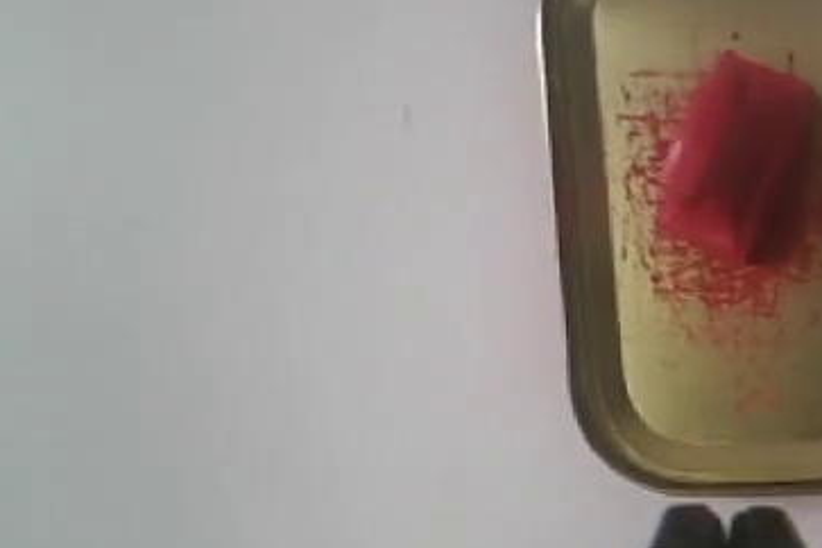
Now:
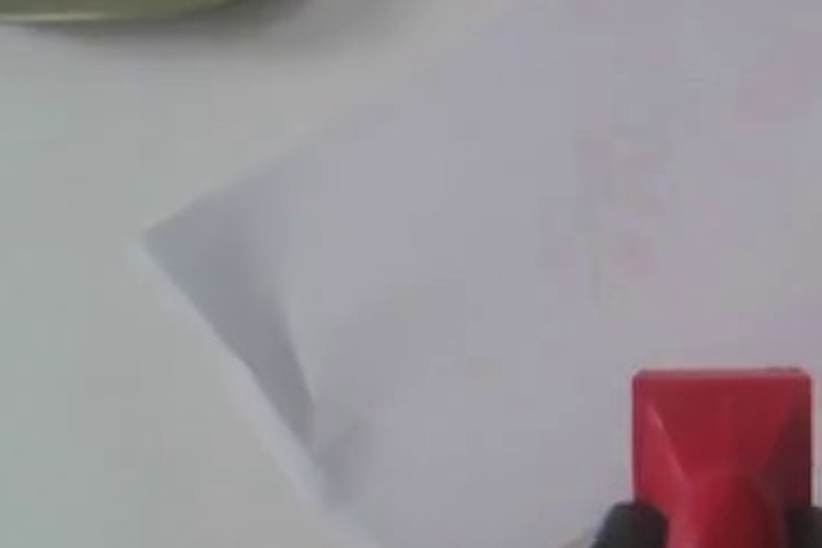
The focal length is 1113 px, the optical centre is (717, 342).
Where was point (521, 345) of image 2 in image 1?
out of view
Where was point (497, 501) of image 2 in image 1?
out of view
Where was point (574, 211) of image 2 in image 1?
out of view
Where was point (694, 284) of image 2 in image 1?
out of view
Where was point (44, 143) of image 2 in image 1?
out of view
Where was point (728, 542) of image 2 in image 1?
out of view
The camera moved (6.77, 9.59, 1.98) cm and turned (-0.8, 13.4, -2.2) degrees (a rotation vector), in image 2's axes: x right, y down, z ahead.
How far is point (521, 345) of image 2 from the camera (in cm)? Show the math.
In image 1: out of view, so can't triangulate
Depth by eye ~ 24.1 cm
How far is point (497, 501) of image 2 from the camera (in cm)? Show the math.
In image 1: out of view, so can't triangulate
Depth by eye ~ 24.1 cm
